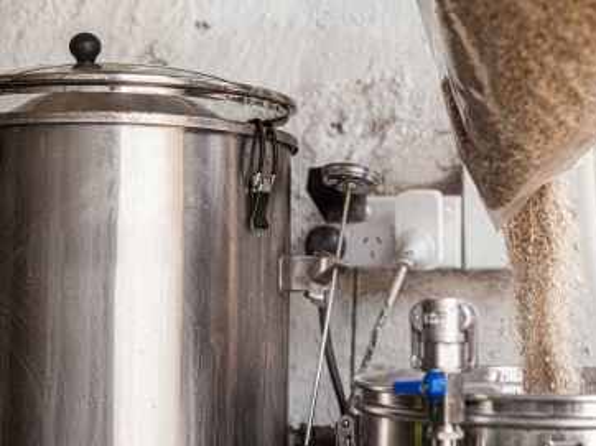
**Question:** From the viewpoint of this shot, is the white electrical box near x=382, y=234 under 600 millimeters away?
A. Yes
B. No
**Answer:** B

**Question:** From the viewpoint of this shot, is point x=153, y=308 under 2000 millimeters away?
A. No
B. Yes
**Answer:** B

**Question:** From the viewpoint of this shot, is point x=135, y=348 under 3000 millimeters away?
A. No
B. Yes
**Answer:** B

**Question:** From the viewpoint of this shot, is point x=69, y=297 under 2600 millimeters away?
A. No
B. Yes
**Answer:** B

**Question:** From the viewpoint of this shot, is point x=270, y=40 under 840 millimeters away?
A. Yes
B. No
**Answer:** B

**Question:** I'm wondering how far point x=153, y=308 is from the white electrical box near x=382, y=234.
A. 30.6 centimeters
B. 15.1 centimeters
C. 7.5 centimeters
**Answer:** A

